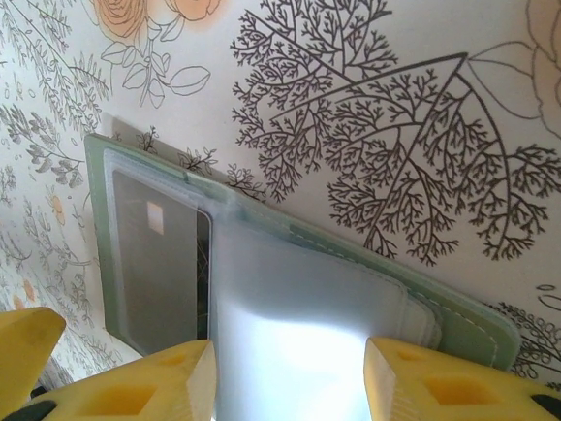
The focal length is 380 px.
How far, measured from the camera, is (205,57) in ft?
0.369

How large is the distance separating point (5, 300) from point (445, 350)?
433 millimetres

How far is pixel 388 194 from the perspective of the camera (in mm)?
86

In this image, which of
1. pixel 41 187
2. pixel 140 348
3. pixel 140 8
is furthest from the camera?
pixel 41 187

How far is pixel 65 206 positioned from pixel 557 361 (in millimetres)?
226

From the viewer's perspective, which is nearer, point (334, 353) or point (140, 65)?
point (334, 353)

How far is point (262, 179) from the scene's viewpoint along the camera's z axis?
11.0 centimetres

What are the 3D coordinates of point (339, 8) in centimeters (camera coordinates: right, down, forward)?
(1.3, -4.4, 8.2)

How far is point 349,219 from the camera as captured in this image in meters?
0.094

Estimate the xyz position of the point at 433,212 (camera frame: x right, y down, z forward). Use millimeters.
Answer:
(33, 1, 80)

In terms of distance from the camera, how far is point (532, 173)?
0.220 ft

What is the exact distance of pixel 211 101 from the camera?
0.115 m

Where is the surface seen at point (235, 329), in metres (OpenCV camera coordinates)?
(-0.014, 0.037, 0.118)

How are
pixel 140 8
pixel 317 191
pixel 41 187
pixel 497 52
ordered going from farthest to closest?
pixel 41 187 → pixel 140 8 → pixel 317 191 → pixel 497 52

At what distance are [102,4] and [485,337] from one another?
162 millimetres

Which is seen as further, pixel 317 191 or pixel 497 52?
pixel 317 191

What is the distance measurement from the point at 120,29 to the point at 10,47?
11.5 centimetres

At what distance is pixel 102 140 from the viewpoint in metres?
0.153

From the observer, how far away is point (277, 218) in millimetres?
105

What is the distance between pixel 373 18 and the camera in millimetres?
78

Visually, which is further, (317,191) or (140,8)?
(140,8)

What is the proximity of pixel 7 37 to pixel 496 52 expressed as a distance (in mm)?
241

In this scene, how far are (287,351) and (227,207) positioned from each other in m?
0.046
